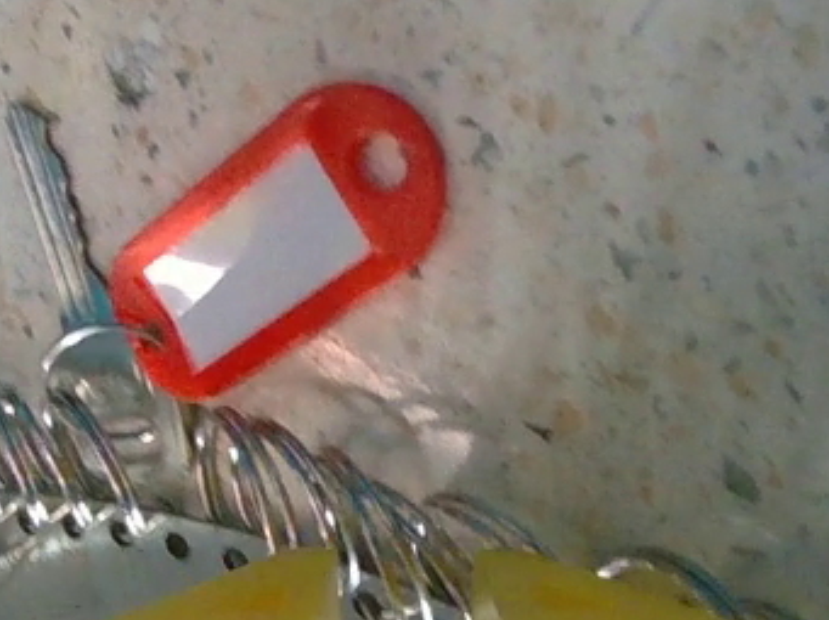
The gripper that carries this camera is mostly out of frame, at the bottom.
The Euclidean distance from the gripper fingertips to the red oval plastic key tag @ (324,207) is 41 millimetres.
